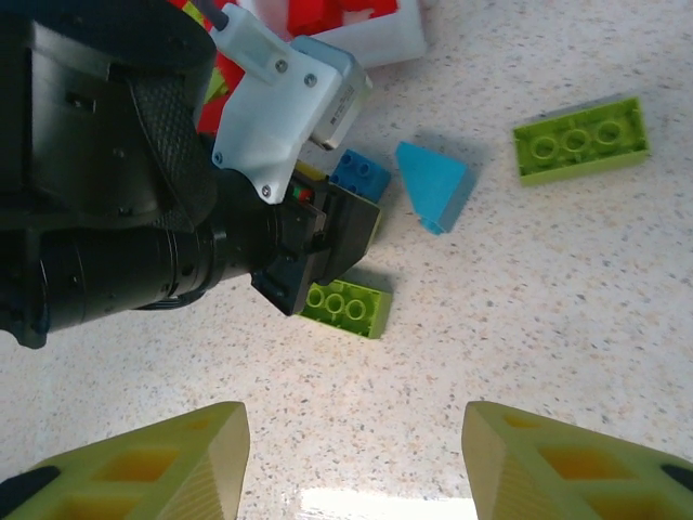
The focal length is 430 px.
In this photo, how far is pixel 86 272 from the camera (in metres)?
0.146

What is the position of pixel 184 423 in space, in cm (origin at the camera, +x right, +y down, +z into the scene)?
(-3.0, 2.9, 7.8)

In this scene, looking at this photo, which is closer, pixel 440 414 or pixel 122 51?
pixel 122 51

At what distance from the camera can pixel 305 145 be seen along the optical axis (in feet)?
1.115

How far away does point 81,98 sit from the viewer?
0.351 feet

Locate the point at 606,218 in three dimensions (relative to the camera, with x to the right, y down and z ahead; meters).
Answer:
(0.147, -0.026, 0.239)

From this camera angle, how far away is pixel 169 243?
169 millimetres

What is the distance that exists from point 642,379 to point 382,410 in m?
0.149

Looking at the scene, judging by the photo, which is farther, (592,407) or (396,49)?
(396,49)

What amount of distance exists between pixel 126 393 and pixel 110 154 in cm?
34.3

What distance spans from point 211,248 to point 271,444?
0.193 m

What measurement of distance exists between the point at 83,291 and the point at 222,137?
9.1 centimetres

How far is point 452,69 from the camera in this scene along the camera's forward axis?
29.3 cm

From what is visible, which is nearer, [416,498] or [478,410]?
[478,410]

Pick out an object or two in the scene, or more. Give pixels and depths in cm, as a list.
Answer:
- green brick (347, 307): 27.9 cm

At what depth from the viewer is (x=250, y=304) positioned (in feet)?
1.122

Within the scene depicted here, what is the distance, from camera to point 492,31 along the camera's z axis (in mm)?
284

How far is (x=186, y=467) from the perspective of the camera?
63mm
